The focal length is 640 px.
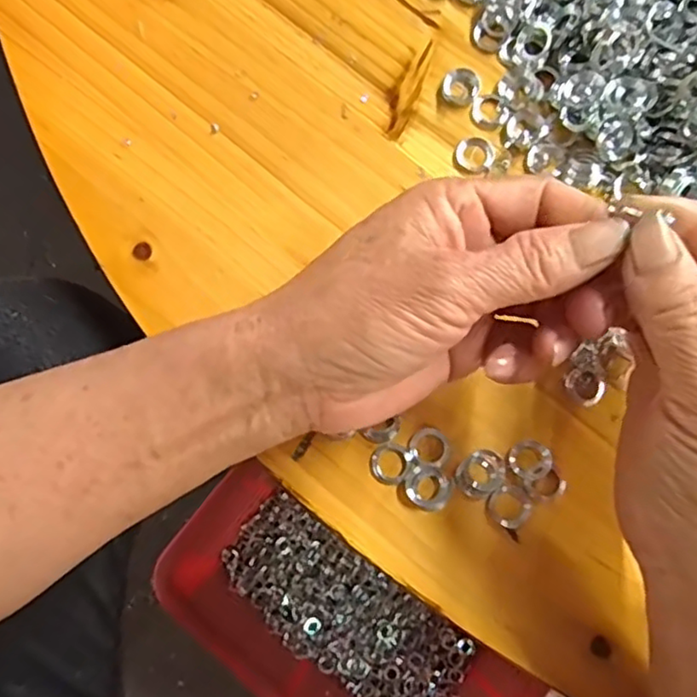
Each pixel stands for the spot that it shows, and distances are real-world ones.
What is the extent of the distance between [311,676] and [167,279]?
538mm

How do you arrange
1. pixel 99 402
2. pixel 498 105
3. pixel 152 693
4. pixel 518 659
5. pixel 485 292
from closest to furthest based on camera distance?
pixel 485 292, pixel 99 402, pixel 518 659, pixel 498 105, pixel 152 693

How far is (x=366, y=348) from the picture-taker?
19.3cm

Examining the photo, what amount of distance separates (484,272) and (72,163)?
20.7 centimetres

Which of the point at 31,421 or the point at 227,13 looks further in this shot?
the point at 227,13

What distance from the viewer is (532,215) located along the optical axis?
0.712 feet

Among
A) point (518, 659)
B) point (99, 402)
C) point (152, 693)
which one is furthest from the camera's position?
point (152, 693)

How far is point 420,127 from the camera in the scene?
0.993ft

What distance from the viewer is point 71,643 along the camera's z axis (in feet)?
1.058

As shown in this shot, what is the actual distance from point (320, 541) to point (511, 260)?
57.3cm

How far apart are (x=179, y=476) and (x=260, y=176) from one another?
0.147 metres

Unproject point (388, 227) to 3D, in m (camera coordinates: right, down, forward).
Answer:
(0.013, -0.038, 0.205)

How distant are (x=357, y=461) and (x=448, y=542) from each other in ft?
0.164

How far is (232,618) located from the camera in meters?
0.670

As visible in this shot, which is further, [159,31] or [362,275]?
[159,31]

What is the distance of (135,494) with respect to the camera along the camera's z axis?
22.6 cm

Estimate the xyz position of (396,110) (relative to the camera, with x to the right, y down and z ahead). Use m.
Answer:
(0.023, -0.112, 0.303)

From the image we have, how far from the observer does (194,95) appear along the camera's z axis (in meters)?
0.304

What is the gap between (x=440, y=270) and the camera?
0.190 meters

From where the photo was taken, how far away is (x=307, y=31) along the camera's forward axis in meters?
0.311

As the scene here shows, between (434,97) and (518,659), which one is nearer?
(518,659)

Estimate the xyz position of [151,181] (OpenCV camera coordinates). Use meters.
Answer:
(-0.091, -0.077, 0.296)

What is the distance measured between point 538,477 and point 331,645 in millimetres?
506
